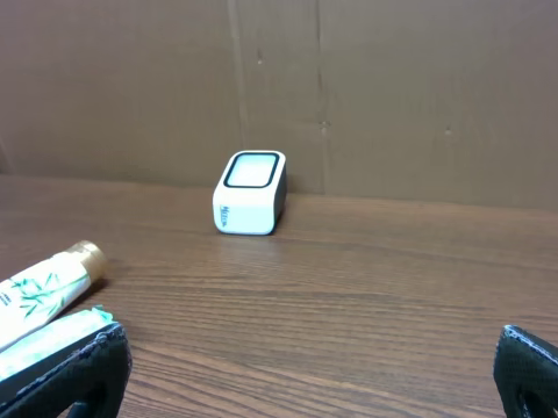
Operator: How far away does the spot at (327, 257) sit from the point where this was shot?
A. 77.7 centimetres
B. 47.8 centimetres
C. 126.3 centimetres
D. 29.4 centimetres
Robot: B. 47.8 centimetres
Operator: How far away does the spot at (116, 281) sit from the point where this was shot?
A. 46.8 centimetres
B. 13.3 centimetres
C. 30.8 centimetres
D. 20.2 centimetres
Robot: A. 46.8 centimetres
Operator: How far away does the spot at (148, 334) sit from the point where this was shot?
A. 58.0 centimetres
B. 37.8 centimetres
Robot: B. 37.8 centimetres
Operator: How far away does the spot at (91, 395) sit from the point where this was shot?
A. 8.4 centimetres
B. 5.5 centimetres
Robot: A. 8.4 centimetres
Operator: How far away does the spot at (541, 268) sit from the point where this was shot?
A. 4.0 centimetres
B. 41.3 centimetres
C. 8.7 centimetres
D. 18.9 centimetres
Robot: B. 41.3 centimetres
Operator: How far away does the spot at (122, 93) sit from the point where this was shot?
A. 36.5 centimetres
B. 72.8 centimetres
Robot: B. 72.8 centimetres
